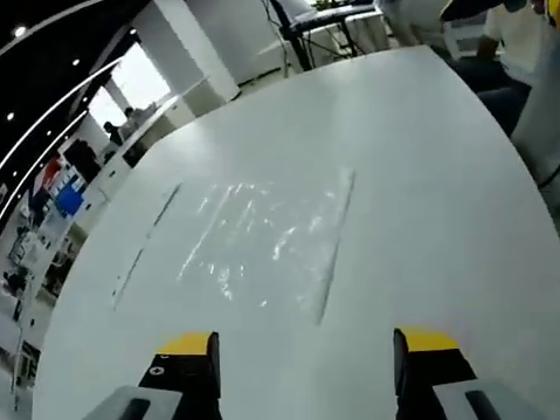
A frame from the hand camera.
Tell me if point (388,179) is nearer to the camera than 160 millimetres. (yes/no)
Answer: No
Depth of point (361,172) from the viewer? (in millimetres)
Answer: It's 346 millimetres away.
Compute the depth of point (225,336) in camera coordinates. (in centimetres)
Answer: Roughly 22.6 centimetres from the viewpoint.
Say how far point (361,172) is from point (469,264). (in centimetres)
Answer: 20.7 centimetres
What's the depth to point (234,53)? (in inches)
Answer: Depth: 154.2 inches.
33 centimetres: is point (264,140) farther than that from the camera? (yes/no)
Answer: Yes
